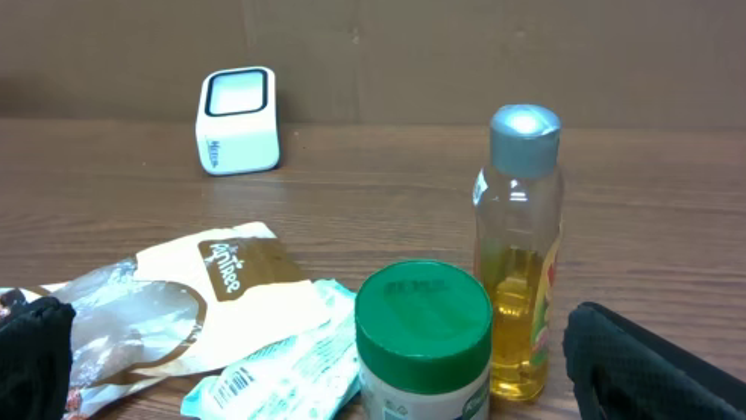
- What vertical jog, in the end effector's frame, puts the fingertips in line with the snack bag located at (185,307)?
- 15.9 centimeters down.
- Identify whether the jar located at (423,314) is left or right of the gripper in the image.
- Right.
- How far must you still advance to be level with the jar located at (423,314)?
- About 10.1 centimeters.
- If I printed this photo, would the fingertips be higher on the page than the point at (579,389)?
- Yes.
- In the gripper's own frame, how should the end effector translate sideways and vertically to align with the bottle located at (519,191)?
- 8.7 centimeters to the right; 4.4 centimeters down.
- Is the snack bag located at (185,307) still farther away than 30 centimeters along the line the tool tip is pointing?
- No.
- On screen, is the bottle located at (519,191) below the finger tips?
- No.
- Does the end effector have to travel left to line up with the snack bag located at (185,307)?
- Yes.
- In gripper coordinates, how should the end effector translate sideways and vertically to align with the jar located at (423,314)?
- 4.2 centimeters to the right; 9.3 centimeters down.
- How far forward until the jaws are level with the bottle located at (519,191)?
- About 12.8 centimeters.
